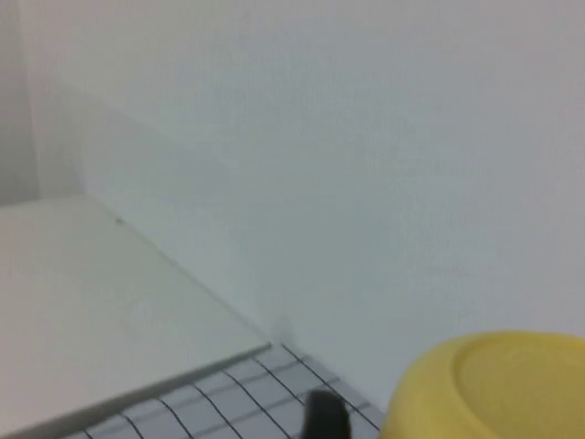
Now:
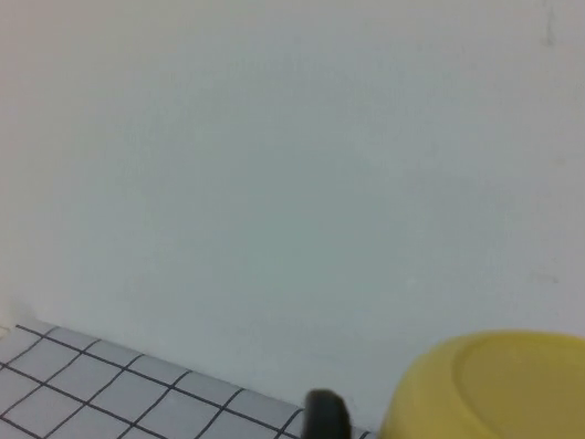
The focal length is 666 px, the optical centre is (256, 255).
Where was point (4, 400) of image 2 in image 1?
[268, 399]
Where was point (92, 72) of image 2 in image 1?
[422, 218]
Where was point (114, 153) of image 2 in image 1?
[414, 271]
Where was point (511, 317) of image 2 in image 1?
out of view
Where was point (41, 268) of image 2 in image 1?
[320, 315]
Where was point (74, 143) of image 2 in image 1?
[387, 252]
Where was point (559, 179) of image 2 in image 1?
out of view
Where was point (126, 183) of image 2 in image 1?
[414, 292]
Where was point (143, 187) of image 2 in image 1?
[426, 300]
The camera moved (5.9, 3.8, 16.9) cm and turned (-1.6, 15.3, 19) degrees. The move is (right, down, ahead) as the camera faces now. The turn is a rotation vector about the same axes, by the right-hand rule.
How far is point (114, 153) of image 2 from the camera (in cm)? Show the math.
Match in image 1: (414, 271)
Lens distortion: small
With the camera's turn undone = (414, 271) rotated by (1.6, -15.3, -19) degrees = (230, 230)
Disparity in x = 230 - 114 = 116 px
Pixels from centre = 230 - 256 = -26 px
Depth = (focal length * move right - pixels from centre * move ahead) / disparity = (666 * 5.9 - (-26) * 16.9) / 116 = (3929.4 - (-439.4)) / 116 = 4368.8 / 116 = 37.7 cm
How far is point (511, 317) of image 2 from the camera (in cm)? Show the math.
Match in image 1: out of view, so can't triangulate
Depth ≈ 28.6 cm
